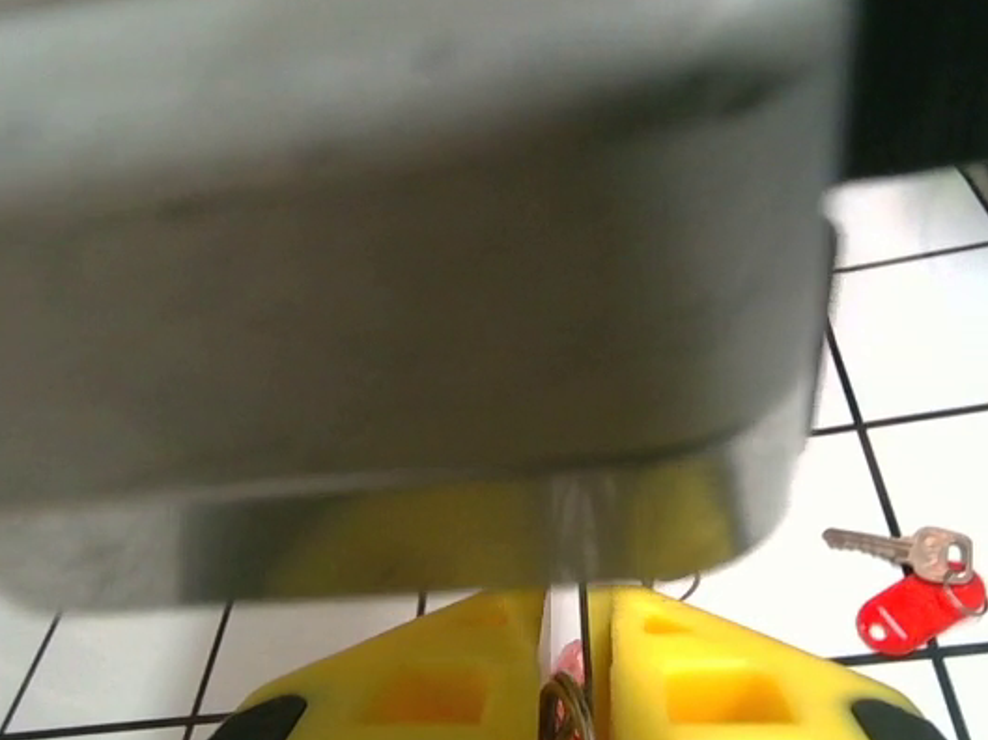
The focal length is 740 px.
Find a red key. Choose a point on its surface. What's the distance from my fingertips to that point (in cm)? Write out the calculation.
Where the fingertips would meet: pixel (580, 619), depth ≈ 9.4 cm
Red key: pixel (916, 608), depth ≈ 26.7 cm
Ahead = object depth − fingertip depth = 26.7 − 9.4 = 17.3 cm
Right of the fingertips ≈ 12.5 cm
Down from the fingertips ≈ 6.0 cm
Straight-line distance = √(ahead² + right² + down²) = √(17.3² + 12.5² + 6.0²) = 22.2 cm
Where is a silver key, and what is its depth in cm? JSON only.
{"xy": [932, 550], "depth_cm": 27.9}
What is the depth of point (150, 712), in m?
0.320
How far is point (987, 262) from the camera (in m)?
0.370
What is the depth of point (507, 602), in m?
0.084
